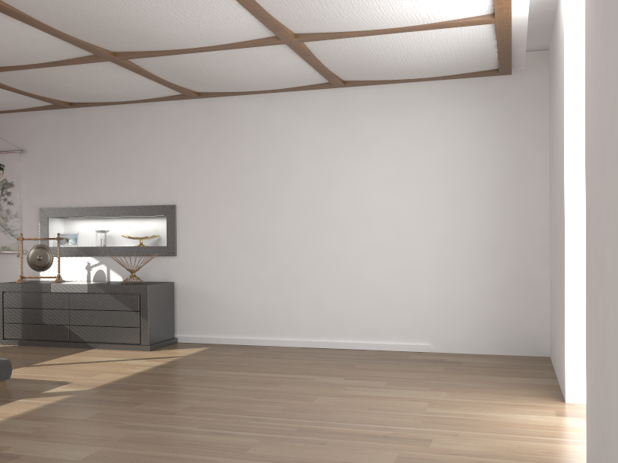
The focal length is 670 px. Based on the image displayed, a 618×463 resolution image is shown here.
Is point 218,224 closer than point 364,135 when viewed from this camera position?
No

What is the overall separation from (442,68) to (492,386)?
96.6 inches

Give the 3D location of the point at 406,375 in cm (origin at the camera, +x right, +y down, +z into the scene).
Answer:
(72, 106, 495)

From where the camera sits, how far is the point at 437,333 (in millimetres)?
5963

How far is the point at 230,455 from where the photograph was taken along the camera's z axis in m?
3.09

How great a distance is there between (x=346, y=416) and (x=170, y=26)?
2.57m

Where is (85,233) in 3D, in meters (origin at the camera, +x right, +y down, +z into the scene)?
(-2.42, 0.02, 7.30)

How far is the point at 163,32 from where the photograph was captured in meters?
4.30

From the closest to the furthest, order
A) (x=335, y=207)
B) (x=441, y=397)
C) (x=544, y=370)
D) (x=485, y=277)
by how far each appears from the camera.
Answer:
(x=441, y=397), (x=544, y=370), (x=485, y=277), (x=335, y=207)

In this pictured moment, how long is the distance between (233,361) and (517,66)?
11.0 feet

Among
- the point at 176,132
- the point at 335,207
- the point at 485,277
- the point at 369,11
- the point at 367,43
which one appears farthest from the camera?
the point at 176,132

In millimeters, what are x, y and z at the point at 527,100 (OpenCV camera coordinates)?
(1860, -1112, 5775)

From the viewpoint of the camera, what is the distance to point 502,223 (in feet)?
19.1

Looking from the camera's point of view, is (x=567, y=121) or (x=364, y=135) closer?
(x=567, y=121)

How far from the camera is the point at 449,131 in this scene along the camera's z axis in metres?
5.96

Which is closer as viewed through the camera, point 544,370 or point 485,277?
point 544,370

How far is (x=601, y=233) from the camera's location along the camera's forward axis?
7.88ft

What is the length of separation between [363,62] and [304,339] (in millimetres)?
2625

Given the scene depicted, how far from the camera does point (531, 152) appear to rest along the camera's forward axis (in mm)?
5762

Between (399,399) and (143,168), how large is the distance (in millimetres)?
3853

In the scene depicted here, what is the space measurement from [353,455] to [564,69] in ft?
8.59

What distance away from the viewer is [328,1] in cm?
379

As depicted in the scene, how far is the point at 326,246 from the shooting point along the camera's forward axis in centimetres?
627
